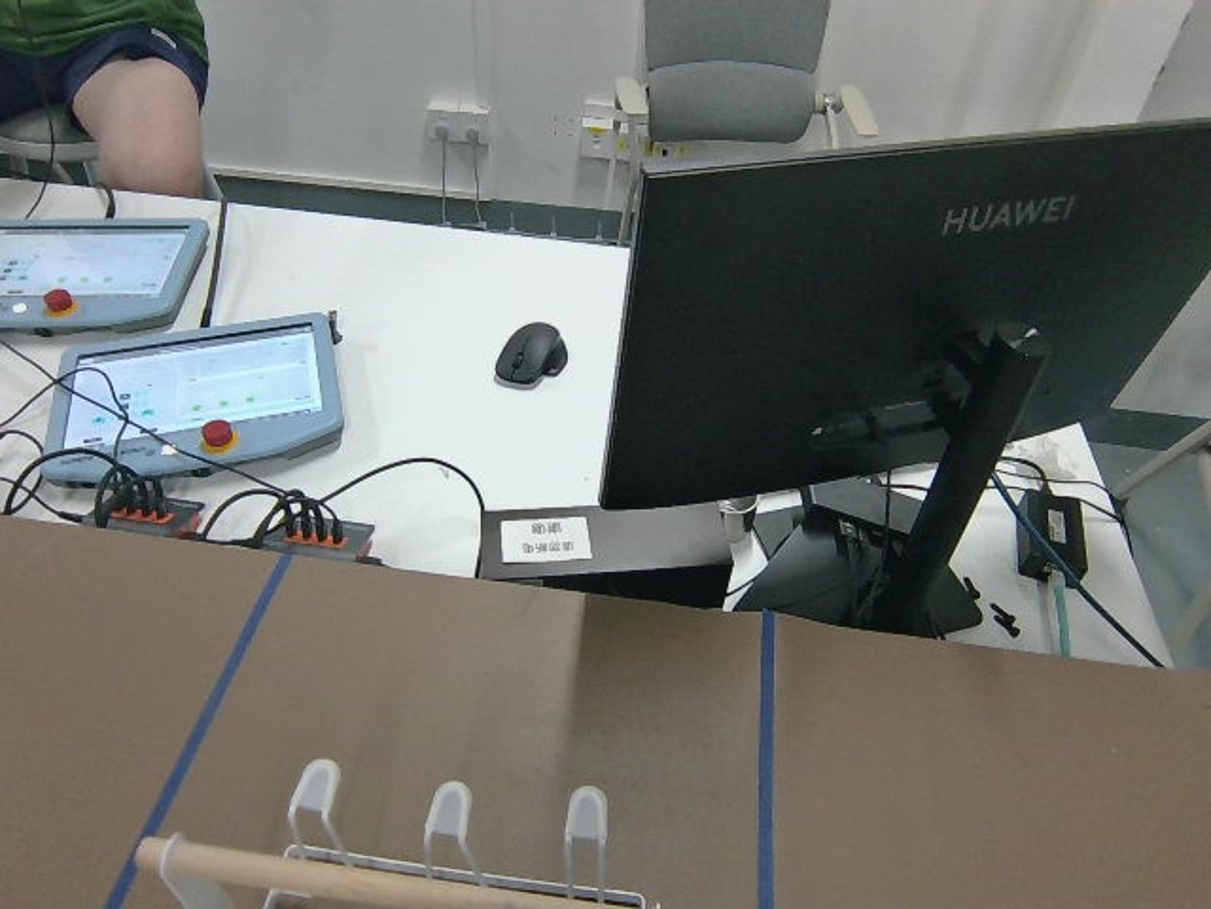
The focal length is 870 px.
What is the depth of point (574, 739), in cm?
62.6
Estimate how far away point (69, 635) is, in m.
0.66
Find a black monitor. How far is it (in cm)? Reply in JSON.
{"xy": [867, 311], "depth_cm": 62.7}
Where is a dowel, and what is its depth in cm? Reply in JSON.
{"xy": [203, 862], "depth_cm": 39.1}
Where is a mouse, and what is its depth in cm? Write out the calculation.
Pixel: (536, 351)
Edges: (497, 373), (560, 339)
Apparent size = √((560 − 497)² + (373 − 339)²) = 72 px
Physical size ≈ 8.9 cm
Depth = focal length × physical size ÷ apparent size = 870 × 8.9 ÷ 72 = 107.5 cm
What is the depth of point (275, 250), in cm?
122.4
